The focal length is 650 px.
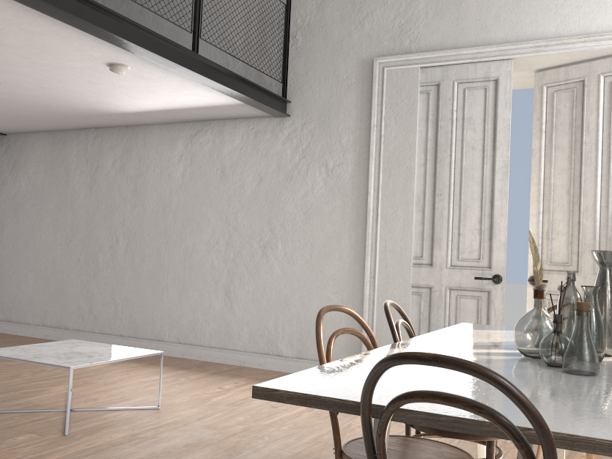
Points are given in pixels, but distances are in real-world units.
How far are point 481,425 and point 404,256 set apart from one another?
4471 millimetres

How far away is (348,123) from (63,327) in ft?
13.4

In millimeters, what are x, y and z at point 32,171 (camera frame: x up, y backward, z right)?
(699, -7835, -3323)

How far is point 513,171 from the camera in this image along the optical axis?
1764 inches

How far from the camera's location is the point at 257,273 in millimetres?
6370

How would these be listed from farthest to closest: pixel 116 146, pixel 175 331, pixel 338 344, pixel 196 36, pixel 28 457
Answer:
1. pixel 116 146
2. pixel 175 331
3. pixel 338 344
4. pixel 196 36
5. pixel 28 457

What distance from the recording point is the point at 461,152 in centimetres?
560

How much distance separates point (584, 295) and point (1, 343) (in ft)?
21.3

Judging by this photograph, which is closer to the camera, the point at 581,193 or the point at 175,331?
the point at 581,193

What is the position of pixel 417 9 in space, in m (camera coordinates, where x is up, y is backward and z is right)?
(1.95, -5.81, 0.99)

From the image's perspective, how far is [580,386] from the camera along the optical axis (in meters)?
1.73

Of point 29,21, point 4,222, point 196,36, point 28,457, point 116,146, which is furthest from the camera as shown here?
point 4,222

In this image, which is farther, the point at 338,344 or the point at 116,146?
the point at 116,146

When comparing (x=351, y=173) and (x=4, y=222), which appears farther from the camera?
(x=4, y=222)

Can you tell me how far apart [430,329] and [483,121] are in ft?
5.99

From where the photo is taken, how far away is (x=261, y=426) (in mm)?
4136

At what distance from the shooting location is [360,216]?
19.5ft

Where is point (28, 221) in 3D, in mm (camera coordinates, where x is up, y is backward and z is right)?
(102, -7819, -3372)

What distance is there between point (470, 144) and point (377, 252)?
1.23m

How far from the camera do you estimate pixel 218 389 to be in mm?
5193

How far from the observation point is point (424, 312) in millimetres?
5660

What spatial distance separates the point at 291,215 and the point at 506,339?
367 centimetres

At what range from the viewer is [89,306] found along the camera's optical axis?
24.0 feet
